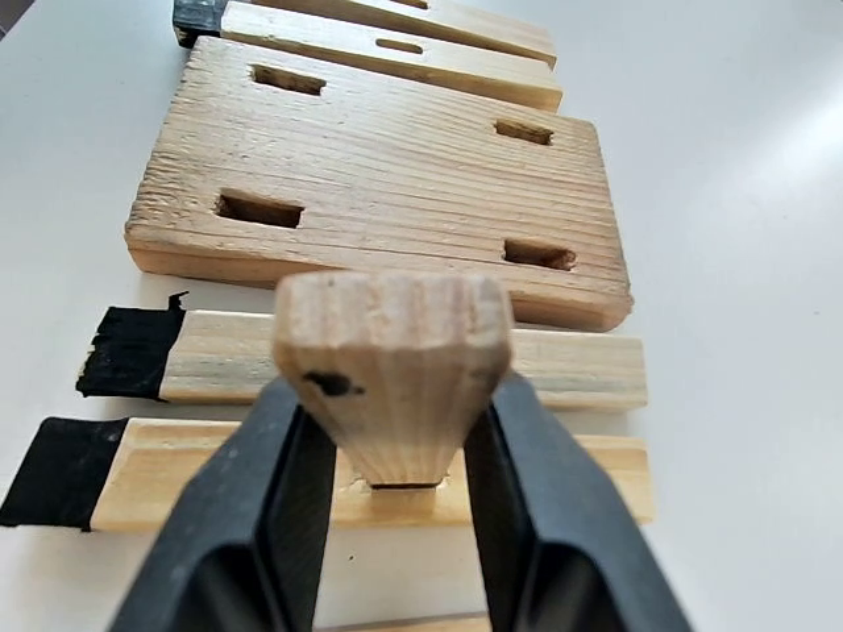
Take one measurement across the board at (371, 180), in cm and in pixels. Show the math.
True size ≈ 20.5 cm
Opposite edges: (153, 151), (613, 212)
Size in the image = √((613 - 153)² + (212 - 151)²) = 464 px
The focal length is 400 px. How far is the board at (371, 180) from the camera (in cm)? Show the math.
Depth = focal length · true size / size in the image = 400 · 20.5 / 464 = 17.7 cm
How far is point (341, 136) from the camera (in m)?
0.180
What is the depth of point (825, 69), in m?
0.386
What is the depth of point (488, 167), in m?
0.192
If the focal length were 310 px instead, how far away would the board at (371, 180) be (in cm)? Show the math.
Depth = focal length · true size / size in the image = 310 · 20.5 / 464 = 13.7 cm
